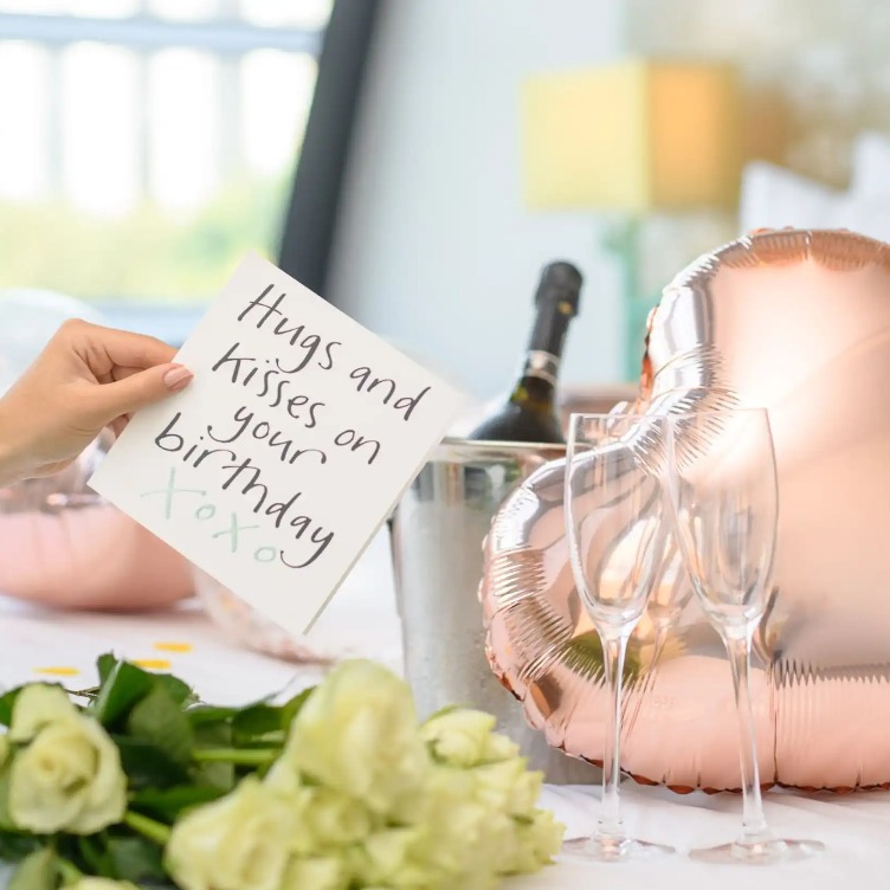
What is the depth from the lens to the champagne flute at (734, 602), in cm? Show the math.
Edge pixels: (702, 413), (757, 863)
Real size parallel to the image plane ≈ 22.1 cm
Apparent size = sqrt((757 - 702)^2 + (863 - 413)^2) = 453 px
Focal length ≈ 2120 px
Distance = focal length * real size / apparent size = 2120 * 22.1 / 453 = 103.4 cm
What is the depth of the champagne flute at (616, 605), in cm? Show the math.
Edge pixels: (618, 413), (618, 861)
Real size parallel to the image plane ≈ 21.8 cm
Apparent size = 861 - 413 = 448 px
Distance = focal length * real size / apparent size = 2120 * 21.8 / 448 = 103.2 cm
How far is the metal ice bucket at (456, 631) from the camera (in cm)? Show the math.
Edge pixels: (514, 442), (551, 783)
Real size parallel to the image plane ≈ 20.5 cm
Apparent size = sqrt((551 - 514)^2 + (783 - 442)^2) = 343 px
Distance = focal length * real size / apparent size = 2120 * 20.5 / 343 = 126.7 cm
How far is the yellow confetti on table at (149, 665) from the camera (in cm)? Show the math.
Edge pixels: (132, 662), (170, 663)
Real size parallel to the image plane ≈ 2.8 cm
Apparent size = sqrt((170 - 132)^2 + (663 - 662)^2) = 38 px
Distance = focal length * real size / apparent size = 2120 * 2.8 / 38 = 156.2 cm
